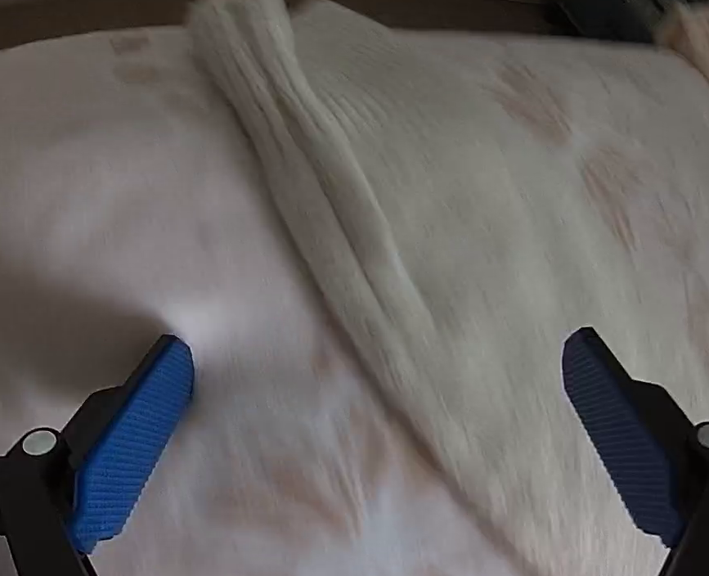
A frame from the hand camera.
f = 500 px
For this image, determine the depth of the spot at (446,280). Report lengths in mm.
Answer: 181 mm.
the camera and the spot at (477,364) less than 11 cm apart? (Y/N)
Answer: N.
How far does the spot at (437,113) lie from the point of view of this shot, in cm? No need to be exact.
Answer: 21 cm.
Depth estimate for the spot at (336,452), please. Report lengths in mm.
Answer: 149 mm.
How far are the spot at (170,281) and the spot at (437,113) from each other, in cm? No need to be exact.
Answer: 13 cm.
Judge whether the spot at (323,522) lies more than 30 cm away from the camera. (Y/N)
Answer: N.
